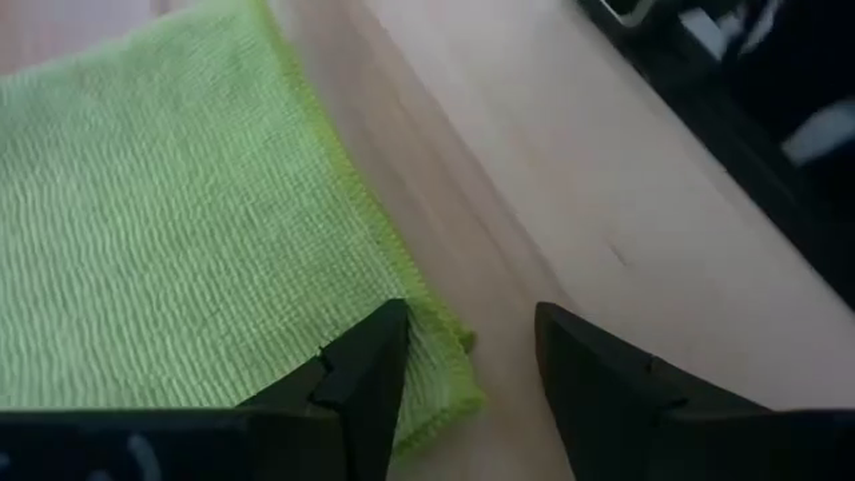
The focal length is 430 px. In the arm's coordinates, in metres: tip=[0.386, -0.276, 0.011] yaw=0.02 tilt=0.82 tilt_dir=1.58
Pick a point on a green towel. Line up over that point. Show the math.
Green towel: at (203, 251)
Spot straight below the gripper: (471, 320)
Gap right in the image ≈ -0.069 m
Gap up in the image ≈ 0.015 m
Image right, in the arm's axes = (cos(yaw), sin(yaw)) = (cos(0.02), sin(0.02)) = (1.000, 0.020)
Image up, in the arm's axes = (-sin(yaw), cos(yaw)) = (-0.020, 1.000)
Move = gap right × image right + gap up × image up = -0.069 × (1.000, 0.020) + 0.015 × (-0.020, 1.000) = (-0.069, 0.014) m
Target = tip + move = (0.386, -0.276) + (-0.069, 0.014) = (0.317, -0.262) m
Distance to move = √((-0.069)² + 0.014²) = 0.070 m
Lined up to begin with (within 0.02 m)? 0.070 ≥ 0.02, so no
